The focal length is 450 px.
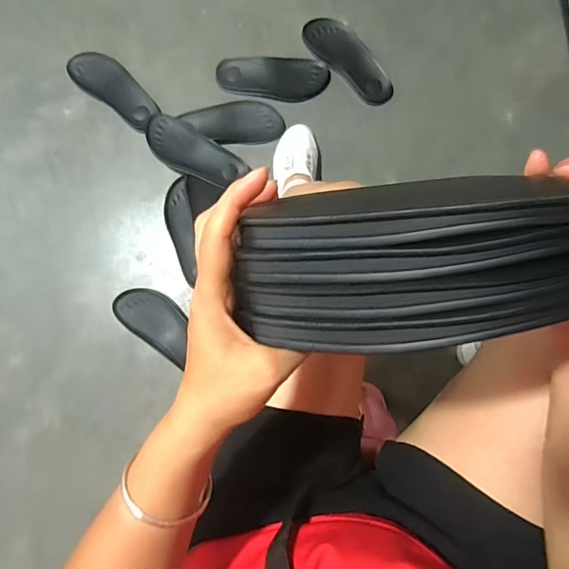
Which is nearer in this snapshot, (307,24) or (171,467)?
(171,467)

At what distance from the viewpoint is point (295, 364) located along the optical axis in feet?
0.834

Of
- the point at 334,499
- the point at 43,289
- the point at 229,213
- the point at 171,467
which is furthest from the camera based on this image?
the point at 43,289

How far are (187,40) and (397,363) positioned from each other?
0.819 metres

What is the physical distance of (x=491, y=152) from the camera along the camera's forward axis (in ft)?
2.928

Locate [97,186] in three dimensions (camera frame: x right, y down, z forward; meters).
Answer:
(-0.386, -0.204, 0.917)

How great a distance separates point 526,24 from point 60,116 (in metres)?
1.029

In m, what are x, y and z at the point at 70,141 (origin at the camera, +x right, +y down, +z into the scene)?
(-0.453, -0.305, 0.933)

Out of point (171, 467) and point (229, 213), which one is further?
point (171, 467)

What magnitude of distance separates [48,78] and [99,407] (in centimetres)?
69.9

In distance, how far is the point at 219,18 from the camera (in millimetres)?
936

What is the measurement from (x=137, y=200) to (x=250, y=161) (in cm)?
24.4

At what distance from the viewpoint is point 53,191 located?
91.9 cm

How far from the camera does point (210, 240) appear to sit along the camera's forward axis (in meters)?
0.243

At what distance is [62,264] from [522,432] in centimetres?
84.1

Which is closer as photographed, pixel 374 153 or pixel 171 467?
pixel 171 467

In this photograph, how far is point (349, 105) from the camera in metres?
0.920

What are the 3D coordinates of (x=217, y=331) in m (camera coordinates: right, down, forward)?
(-0.038, 0.026, 0.255)

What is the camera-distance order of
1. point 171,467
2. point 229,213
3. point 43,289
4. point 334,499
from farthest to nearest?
point 43,289 > point 334,499 > point 171,467 > point 229,213

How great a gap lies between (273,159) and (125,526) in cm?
73.0

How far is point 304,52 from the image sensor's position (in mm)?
930

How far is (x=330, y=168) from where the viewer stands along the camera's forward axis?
0.927 m

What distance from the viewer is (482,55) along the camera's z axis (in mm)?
933
